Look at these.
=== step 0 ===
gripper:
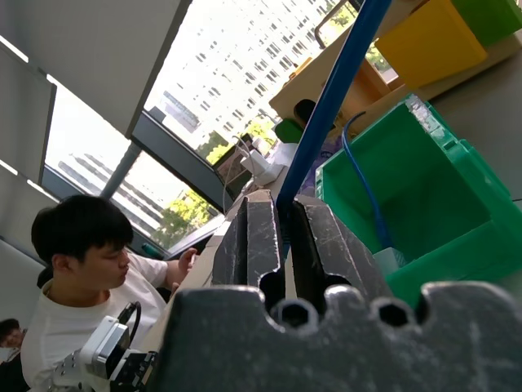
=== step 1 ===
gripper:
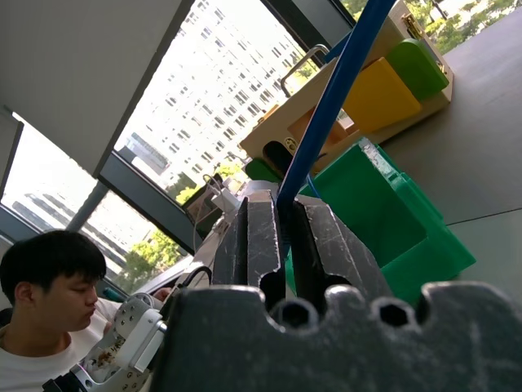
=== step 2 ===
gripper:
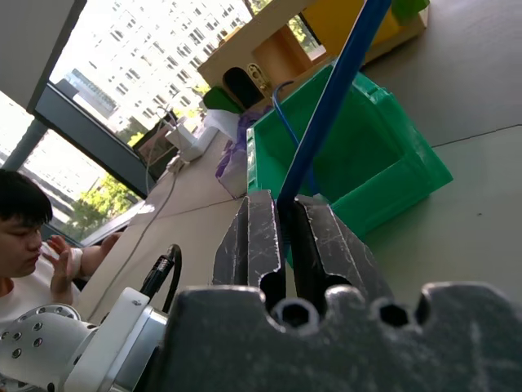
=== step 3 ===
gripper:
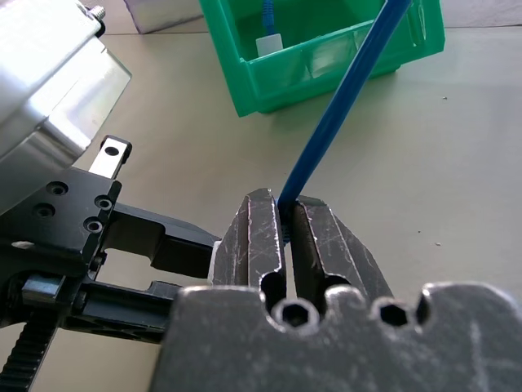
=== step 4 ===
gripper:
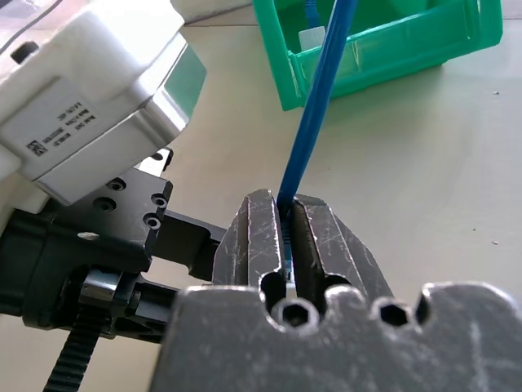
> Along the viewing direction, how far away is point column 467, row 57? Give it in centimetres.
about 19.6cm
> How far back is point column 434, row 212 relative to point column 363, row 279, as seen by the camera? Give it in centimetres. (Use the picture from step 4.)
about 8.7cm
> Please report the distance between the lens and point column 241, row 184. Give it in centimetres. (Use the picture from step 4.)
about 19.3cm
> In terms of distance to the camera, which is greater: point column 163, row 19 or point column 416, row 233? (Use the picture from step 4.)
point column 416, row 233
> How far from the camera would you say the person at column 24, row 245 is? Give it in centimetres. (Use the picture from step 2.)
about 79.4cm
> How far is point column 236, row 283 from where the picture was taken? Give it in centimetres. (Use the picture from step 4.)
about 6.1cm
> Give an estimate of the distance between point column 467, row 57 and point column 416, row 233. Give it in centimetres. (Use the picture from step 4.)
about 12.8cm
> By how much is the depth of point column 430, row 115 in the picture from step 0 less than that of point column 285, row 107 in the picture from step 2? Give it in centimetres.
9.1cm
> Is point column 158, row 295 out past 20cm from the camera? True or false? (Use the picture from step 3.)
false
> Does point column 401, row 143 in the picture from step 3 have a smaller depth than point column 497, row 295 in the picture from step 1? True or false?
false
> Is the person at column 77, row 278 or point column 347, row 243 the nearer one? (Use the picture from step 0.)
point column 347, row 243
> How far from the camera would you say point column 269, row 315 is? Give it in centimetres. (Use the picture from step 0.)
about 6.3cm
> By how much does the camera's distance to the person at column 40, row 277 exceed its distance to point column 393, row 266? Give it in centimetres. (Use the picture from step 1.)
about 44.6cm
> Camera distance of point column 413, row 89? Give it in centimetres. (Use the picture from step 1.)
about 40.2cm
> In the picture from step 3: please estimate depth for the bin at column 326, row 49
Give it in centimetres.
about 18.8cm
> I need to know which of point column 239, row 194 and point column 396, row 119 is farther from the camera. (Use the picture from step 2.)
point column 239, row 194
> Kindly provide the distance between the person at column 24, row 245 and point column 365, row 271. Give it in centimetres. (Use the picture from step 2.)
about 94.7cm
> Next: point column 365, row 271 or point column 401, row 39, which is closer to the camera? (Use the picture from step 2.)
point column 365, row 271
